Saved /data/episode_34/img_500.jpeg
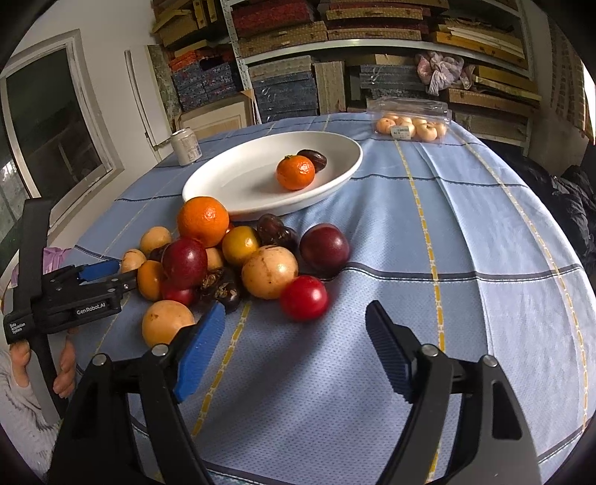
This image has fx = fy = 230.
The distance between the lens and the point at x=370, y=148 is 36 cm.
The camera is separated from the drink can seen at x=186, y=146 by 47 cm.
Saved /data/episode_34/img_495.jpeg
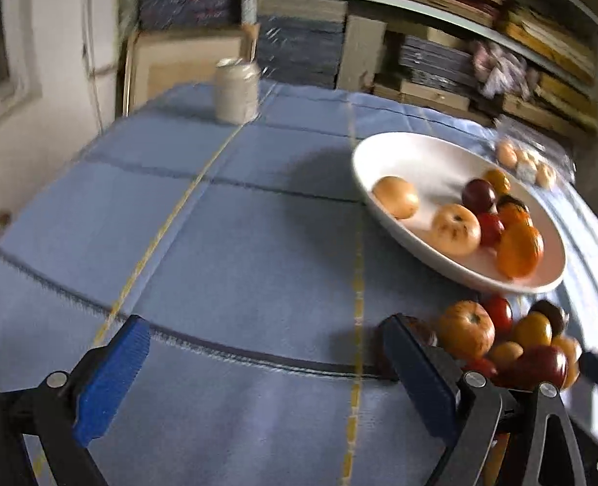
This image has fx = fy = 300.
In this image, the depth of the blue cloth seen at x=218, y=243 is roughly 22 cm.
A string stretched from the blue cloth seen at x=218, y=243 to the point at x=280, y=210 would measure 7 cm.
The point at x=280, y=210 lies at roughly 26 cm from the camera.
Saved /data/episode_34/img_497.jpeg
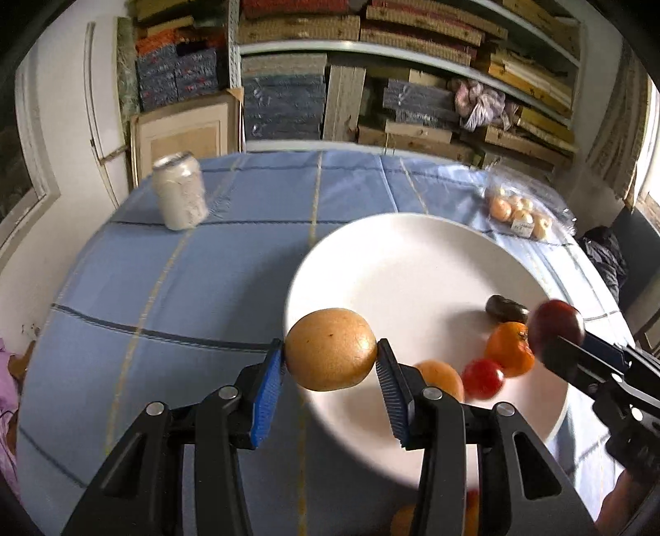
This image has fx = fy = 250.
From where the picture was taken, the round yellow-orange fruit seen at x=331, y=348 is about 11 cm away.
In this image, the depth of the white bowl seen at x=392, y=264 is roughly 24 cm.
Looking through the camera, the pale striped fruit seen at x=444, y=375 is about 13 cm away.
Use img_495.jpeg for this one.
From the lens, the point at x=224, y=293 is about 19 cm away.
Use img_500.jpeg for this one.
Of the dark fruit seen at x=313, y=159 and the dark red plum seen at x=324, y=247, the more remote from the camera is the dark fruit.
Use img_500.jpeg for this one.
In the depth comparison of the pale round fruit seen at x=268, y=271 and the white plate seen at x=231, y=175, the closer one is the pale round fruit.
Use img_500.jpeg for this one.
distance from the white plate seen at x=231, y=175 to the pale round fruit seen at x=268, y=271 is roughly 25 cm
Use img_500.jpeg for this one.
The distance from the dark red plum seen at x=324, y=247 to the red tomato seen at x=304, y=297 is 4 cm.
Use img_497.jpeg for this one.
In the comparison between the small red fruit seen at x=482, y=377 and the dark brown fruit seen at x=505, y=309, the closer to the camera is the small red fruit.
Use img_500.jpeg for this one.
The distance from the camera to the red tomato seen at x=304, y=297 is 15 cm.
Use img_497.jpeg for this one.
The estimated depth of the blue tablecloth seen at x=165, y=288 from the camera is 22 cm.
